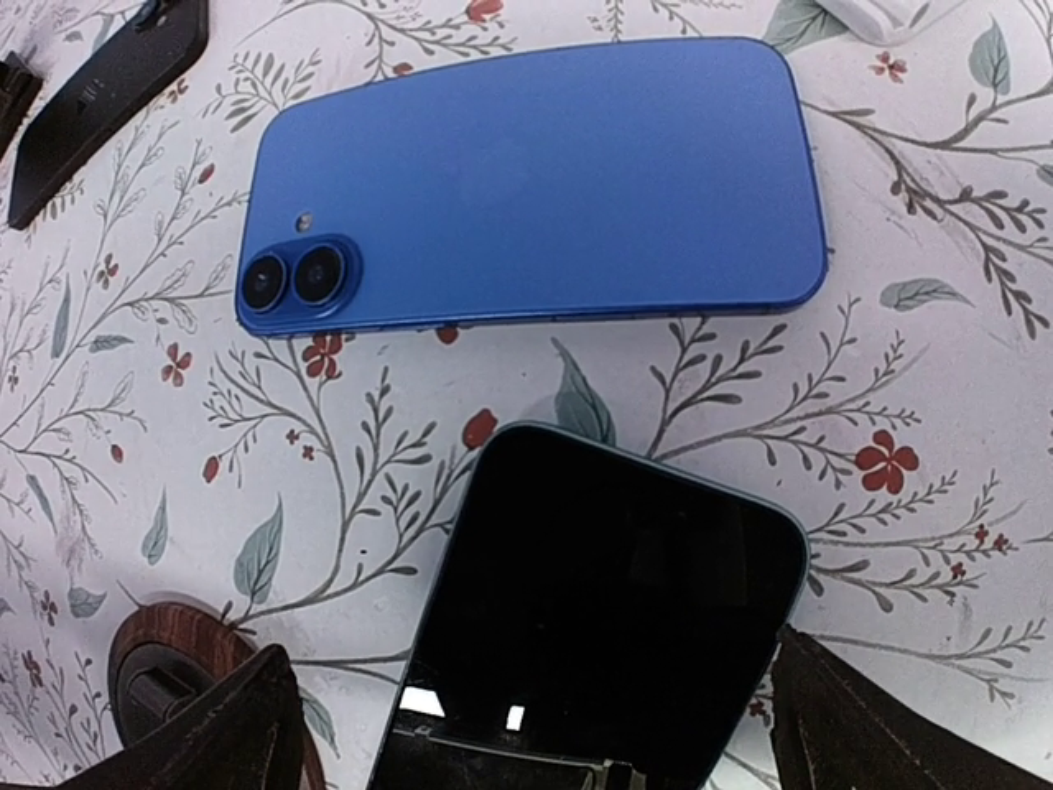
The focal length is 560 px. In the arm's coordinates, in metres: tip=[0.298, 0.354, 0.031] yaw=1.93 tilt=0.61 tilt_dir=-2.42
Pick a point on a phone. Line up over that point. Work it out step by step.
Phone: at (627, 180)
Going straight down, the gripper lands at: (551, 655)
Offset right in the picture: about 0.019 m
Offset up in the picture: about 0.101 m
Picture right, in the arm's axes = (cos(yaw), sin(yaw)) = (cos(1.93), sin(1.93)) = (-0.352, 0.936)
Picture up, in the arm's axes = (-sin(yaw), cos(yaw)) = (-0.936, -0.352)
Move = offset right * picture right + offset up * picture up = 0.019 * (-0.352, 0.936) + 0.101 * (-0.936, -0.352) = (-0.101, -0.018) m
New position = tip + move = (0.298, 0.354) + (-0.101, -0.018) = (0.197, 0.336) m
Length of the move = sqrt((-0.101)^2 + (-0.018)^2) = 0.103 m
Lined up before the move (within 0.02 m)? 0.103 >= 0.02, so no
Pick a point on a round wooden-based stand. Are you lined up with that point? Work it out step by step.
Round wooden-based stand: at (170, 650)
Going straight down, the gripper lands at: (551, 655)
Offset right in the picture: about -0.113 m
Offset up in the picture: about -0.016 m
Picture right, in the arm's axes = (cos(yaw), sin(yaw)) = (cos(1.93), sin(1.93)) = (-0.352, 0.936)
Picture up, in the arm's axes = (-sin(yaw), cos(yaw)) = (-0.936, -0.352)
Move = offset right * picture right + offset up * picture up = -0.113 * (-0.352, 0.936) + (-0.016) * (-0.936, -0.352) = (0.055, -0.100) m
New position = tip + move = (0.298, 0.354) + (0.055, -0.100) = (0.353, 0.254) m
Length of the move = sqrt(0.055^2 + (-0.100)^2) = 0.114 m
Lined up (within 0.02 m)? 0.114 >= 0.02, so no
